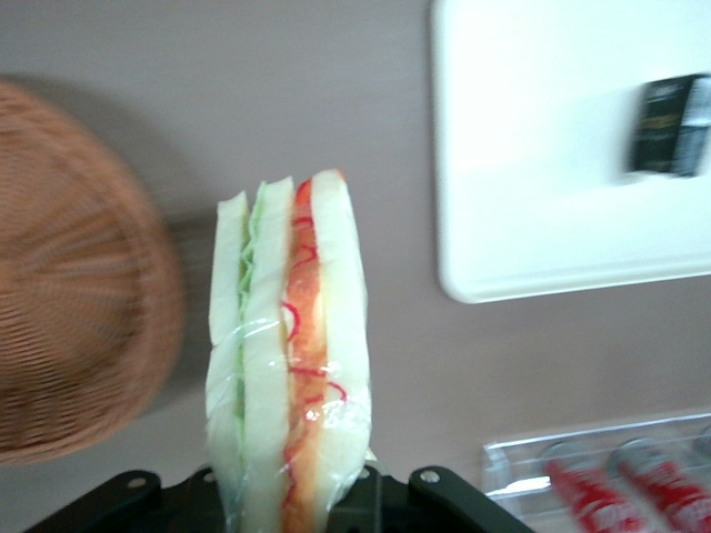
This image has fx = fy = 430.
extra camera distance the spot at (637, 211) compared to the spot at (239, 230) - 24.4 cm.
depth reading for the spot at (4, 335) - 35.3 cm.
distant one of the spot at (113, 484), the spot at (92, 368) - The spot at (92, 368).
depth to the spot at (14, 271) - 33.9 cm.
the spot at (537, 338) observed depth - 41.8 cm.
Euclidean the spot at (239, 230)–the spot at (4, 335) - 33.5 cm.
